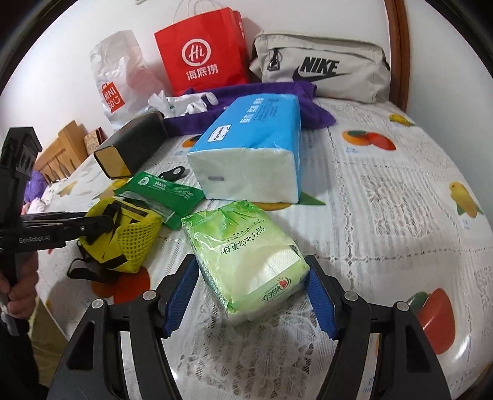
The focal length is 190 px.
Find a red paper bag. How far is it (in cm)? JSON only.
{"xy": [203, 52], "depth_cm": 36.2}
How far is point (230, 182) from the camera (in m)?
0.159
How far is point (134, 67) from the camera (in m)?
0.347
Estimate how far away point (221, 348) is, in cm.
9.0
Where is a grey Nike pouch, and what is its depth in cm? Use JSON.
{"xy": [320, 66], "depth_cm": 31.8}
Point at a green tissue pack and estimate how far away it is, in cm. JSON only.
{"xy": [246, 258], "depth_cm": 10.1}
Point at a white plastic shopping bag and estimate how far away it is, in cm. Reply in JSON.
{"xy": [120, 80], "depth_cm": 34.2}
